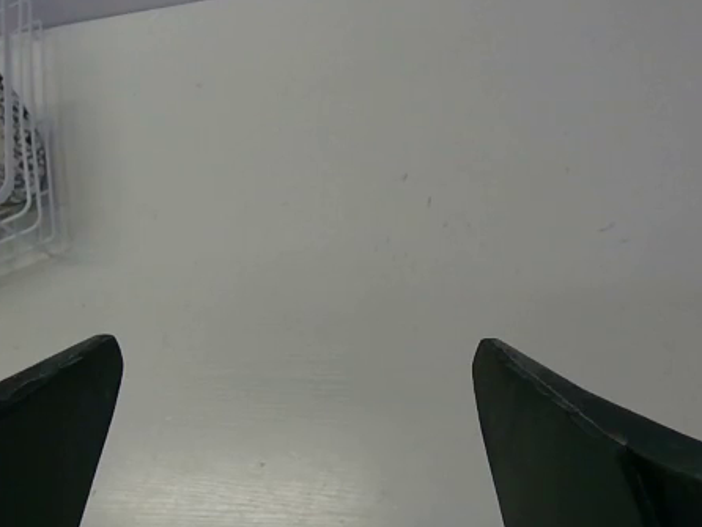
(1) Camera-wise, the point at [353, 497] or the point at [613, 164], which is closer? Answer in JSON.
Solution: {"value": "point at [353, 497]"}
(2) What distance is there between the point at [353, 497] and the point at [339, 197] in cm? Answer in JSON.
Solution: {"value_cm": 26.7}
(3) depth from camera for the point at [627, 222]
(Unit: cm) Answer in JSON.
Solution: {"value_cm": 51.2}
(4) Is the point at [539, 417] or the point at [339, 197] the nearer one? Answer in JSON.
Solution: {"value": "point at [539, 417]"}
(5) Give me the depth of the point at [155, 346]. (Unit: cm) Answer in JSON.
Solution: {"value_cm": 54.6}
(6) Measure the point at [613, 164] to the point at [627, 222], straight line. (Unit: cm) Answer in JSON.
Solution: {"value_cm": 5.8}
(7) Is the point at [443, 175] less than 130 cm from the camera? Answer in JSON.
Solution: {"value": true}
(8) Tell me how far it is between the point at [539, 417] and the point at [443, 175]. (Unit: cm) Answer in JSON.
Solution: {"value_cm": 47.6}
